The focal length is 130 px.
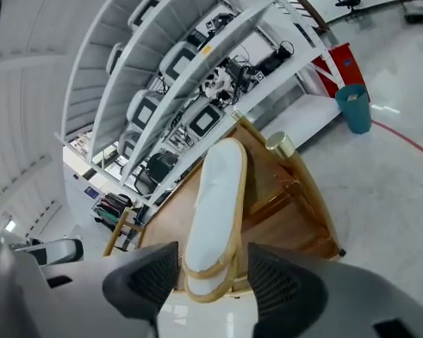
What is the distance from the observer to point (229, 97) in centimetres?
112.7

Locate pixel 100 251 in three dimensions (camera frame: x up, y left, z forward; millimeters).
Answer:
(-2025, 2833, 2289)

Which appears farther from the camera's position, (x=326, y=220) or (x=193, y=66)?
(x=193, y=66)

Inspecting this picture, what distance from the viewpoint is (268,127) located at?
51.17 inches

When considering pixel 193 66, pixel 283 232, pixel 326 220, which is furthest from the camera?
pixel 193 66

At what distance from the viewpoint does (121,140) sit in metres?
1.150

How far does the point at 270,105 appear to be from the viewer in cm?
128.8

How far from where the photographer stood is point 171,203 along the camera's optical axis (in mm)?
473

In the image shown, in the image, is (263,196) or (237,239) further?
(263,196)

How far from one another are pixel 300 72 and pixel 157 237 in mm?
1726

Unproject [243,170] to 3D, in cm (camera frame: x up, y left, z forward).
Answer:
(-0.2, -4.4, 17.8)

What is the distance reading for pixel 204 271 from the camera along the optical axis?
100mm

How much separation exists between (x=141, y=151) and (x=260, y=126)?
125.9 cm

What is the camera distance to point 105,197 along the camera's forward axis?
10.947ft

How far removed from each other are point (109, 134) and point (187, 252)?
1585mm

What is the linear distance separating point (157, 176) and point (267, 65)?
4.962 feet

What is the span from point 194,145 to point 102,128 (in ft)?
2.904

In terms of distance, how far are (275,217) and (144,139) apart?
96.8cm

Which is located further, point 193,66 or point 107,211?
point 107,211

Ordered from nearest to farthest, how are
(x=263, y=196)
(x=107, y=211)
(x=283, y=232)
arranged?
(x=263, y=196) → (x=283, y=232) → (x=107, y=211)

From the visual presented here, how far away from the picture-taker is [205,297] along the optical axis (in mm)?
95

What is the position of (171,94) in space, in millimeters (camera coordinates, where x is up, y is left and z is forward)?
(469, 243, 742)

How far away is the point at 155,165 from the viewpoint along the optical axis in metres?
1.352
